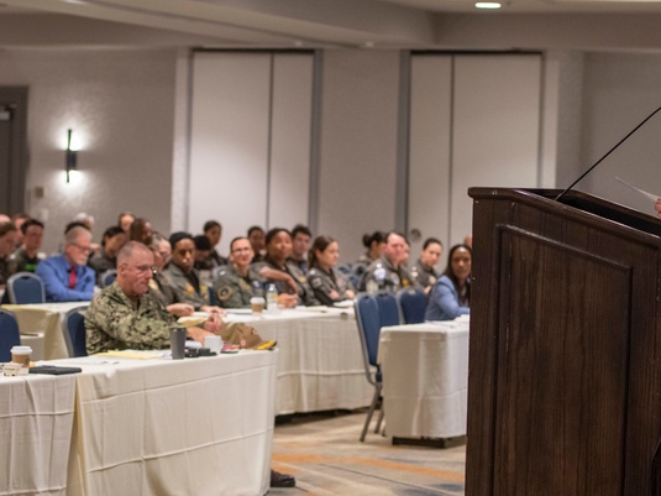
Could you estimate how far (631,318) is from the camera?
367 centimetres

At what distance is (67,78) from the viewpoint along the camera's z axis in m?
15.9

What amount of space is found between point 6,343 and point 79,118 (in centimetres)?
890

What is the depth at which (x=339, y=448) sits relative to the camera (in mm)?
8657

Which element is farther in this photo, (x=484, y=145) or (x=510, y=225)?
(x=484, y=145)

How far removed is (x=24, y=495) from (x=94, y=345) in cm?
127

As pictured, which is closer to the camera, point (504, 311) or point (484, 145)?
point (504, 311)

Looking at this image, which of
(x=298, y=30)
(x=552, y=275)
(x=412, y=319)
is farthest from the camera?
(x=298, y=30)

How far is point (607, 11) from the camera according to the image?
13.0 meters

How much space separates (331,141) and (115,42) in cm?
232

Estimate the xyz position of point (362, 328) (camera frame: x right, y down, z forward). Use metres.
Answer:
(0.20, 0.49, 9.03)

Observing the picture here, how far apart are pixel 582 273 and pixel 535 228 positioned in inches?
6.7

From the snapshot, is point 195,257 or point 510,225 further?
point 195,257

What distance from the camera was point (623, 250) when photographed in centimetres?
367

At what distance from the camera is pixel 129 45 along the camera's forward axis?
1446 cm

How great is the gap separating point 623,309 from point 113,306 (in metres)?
3.74

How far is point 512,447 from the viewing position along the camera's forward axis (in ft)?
12.5

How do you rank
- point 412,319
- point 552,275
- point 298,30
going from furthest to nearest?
point 298,30 > point 412,319 > point 552,275

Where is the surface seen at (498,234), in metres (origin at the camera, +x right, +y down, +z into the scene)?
(0.44, -0.04, 3.82)

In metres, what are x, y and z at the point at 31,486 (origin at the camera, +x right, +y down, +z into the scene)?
(-1.17, 0.93, 5.79)

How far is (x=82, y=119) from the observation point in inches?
622

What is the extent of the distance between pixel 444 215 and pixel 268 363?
707 cm

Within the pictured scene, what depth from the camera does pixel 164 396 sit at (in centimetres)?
641
